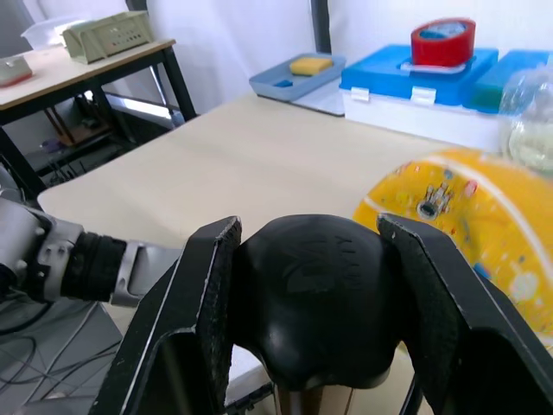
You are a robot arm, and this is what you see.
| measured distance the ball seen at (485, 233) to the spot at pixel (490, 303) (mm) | 177 |
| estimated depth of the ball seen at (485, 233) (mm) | 211 |
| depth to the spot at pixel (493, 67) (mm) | 507 |
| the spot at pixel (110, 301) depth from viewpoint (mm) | 295 |
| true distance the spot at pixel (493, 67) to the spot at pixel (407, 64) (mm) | 131 |
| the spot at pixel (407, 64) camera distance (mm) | 582 |
